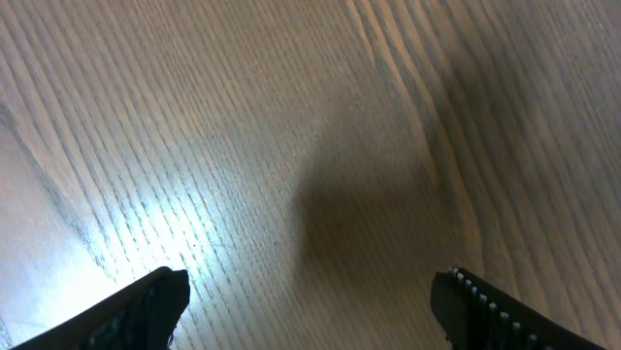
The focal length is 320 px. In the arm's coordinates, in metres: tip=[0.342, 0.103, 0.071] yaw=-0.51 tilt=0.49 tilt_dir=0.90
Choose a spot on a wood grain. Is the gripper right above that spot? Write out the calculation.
Wood grain: pixel (311, 150)
Going straight down, the gripper lands at: (298, 238)
Offset right in the image ≈ 0.007 m
Offset up in the image ≈ 0.050 m
Image right, in the arm's axes = (cos(yaw), sin(yaw)) = (cos(-0.51), sin(-0.51)) = (0.873, -0.488)
Image up, in the arm's axes = (-sin(yaw), cos(yaw)) = (0.488, 0.873)
Move = offset right × image right + offset up × image up = 0.007 × (0.873, -0.488) + 0.050 × (0.488, 0.873) = (0.031, 0.040) m
New position = tip + move = (0.342, 0.103) + (0.031, 0.040) = (0.373, 0.143) m
Distance to move = √(0.031² + 0.040²) = 0.051 m
Lined up (within 0.02 m)? 0.051 ≥ 0.02, so no
